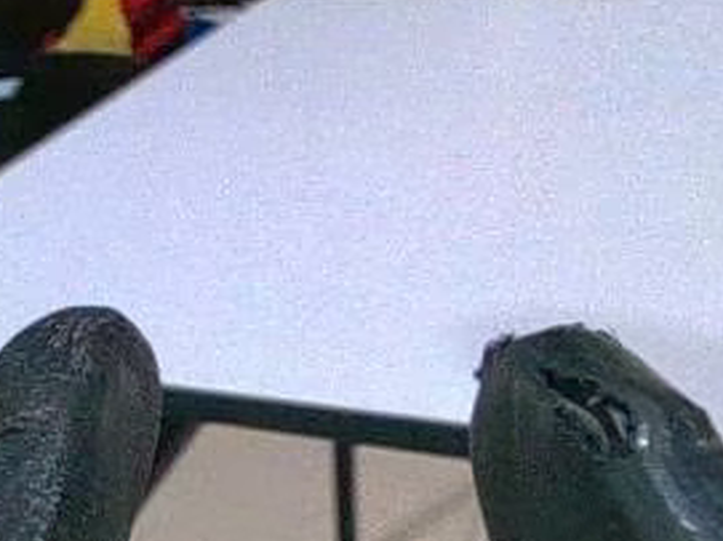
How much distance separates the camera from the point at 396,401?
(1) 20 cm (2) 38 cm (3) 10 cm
2
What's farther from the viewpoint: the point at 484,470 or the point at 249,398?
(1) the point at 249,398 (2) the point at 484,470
1
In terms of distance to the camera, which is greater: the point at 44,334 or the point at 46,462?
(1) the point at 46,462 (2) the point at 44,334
2
